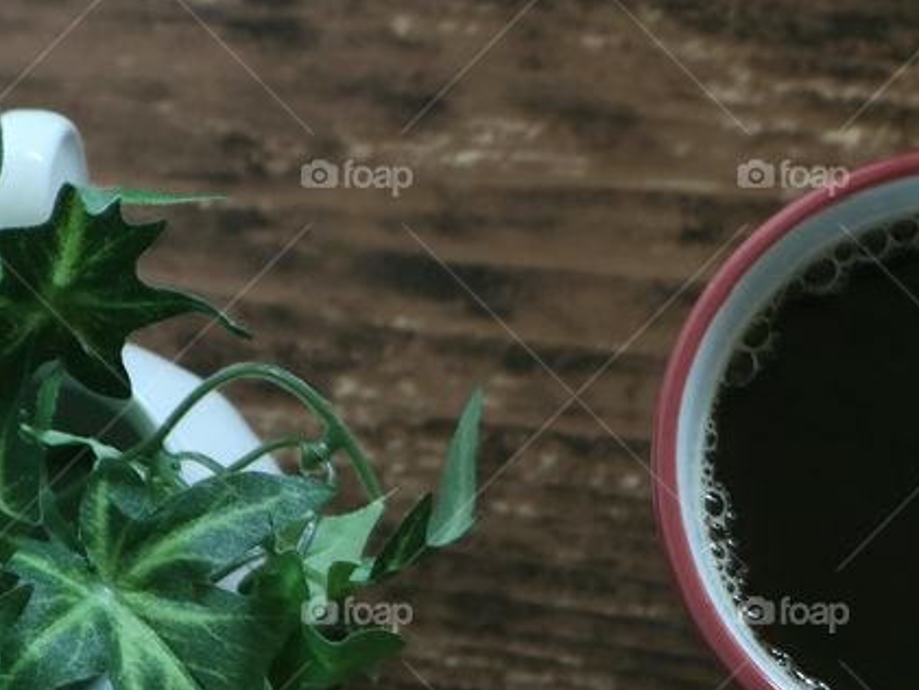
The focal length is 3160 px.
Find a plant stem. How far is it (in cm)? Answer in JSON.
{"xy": [293, 391], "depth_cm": 39.9}
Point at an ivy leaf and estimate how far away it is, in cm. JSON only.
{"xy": [169, 675], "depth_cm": 36.5}
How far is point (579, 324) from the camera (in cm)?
48.2
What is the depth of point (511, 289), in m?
0.482
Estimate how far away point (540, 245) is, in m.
0.483
